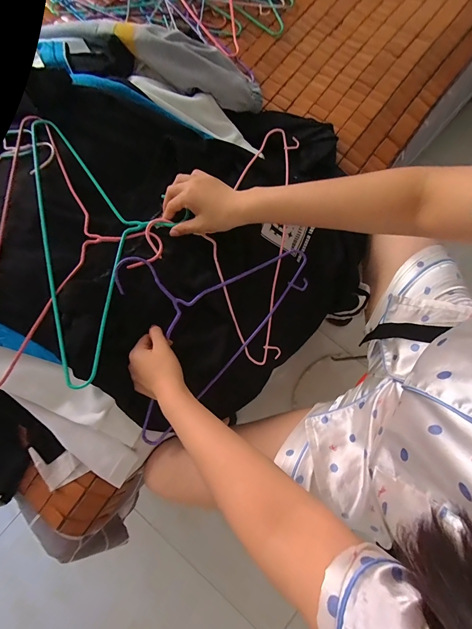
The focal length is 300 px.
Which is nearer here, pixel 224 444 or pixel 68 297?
pixel 224 444

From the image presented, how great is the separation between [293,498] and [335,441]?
191 mm

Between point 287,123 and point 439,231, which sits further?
point 287,123

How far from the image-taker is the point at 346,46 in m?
0.656

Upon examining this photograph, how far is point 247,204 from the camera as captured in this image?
39.1 centimetres

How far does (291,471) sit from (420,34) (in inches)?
36.60

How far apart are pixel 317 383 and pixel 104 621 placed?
118.3 cm

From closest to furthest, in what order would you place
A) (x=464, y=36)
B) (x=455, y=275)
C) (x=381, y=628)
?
(x=381, y=628) → (x=455, y=275) → (x=464, y=36)

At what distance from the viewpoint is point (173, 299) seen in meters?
0.450

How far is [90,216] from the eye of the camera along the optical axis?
448mm

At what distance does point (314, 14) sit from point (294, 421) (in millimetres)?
896

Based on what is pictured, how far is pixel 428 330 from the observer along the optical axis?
16.17 inches

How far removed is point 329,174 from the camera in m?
0.570

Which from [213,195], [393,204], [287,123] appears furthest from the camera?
[287,123]

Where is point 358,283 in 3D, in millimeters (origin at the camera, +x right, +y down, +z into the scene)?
(238, -60, 574)

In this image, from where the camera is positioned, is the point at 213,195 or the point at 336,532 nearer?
the point at 336,532

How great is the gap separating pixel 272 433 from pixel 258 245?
336mm

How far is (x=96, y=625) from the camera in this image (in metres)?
1.070

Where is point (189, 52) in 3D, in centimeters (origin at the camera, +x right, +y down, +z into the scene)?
(-7.4, -41.4, 46.7)

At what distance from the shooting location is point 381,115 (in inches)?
24.07

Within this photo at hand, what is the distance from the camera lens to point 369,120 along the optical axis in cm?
60.7

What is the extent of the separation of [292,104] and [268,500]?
2.359 feet

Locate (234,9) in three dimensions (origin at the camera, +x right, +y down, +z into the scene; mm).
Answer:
(-4, -671, 651)
